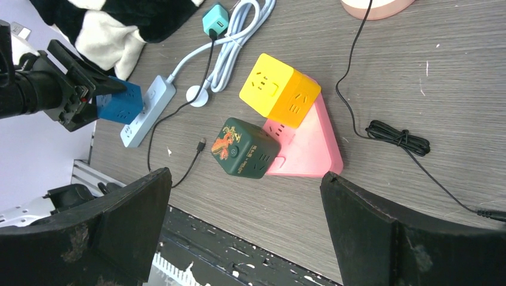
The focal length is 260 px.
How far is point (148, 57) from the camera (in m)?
0.569
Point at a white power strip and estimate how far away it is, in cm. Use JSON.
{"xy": [160, 92], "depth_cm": 49.3}
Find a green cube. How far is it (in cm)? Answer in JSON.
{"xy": [244, 149], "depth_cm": 29.2}
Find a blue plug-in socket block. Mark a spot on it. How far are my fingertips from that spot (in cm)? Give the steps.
Where the fingertips would meet: at (244, 177), depth ≈ 14.9 cm
Blue plug-in socket block: at (120, 106), depth ≈ 45.7 cm
Ahead = object depth - fingertip depth = 45.7 - 14.9 = 30.8 cm
Right of the fingertips ≈ -22.8 cm
Down from the fingertips ≈ -8.8 cm
Total distance = sqrt(ahead^2 + right^2 + down^2) = sqrt(30.8^2 + (-22.8)^2 + (-8.8)^2) = 39.3 cm
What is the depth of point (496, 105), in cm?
24.3
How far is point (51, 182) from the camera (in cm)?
70.5
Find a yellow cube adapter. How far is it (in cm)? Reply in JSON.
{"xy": [280, 92], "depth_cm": 26.9}
